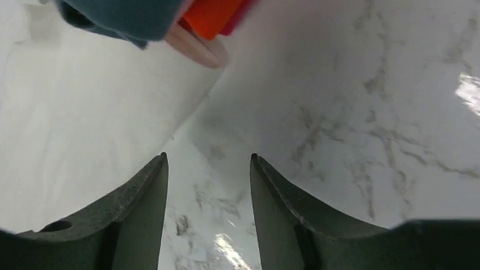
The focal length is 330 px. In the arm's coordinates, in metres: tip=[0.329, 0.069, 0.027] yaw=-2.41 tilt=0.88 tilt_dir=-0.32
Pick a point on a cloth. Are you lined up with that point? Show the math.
Cloth: pixel (218, 1)
Going straight down, the gripper lands at: (224, 156)
Gap right in the picture ~ 0.016 m
Gap up in the picture ~ 0.067 m
Picture right, in the arm's axes = (cos(yaw), sin(yaw)) = (cos(-2.41), sin(-2.41)) = (-0.744, -0.668)
Picture up, in the arm's axes = (-sin(yaw), cos(yaw)) = (0.668, -0.744)
Move = gap right * picture right + gap up * picture up = 0.016 * (-0.744, -0.668) + 0.067 * (0.668, -0.744) = (0.033, -0.061) m
Target = tip + move = (0.329, 0.069) + (0.033, -0.061) = (0.362, 0.008) m
Length of the move = sqrt(0.033**2 + (-0.061)**2) = 0.069 m
Lined up (within 0.02 m)? 0.069 >= 0.02, so no
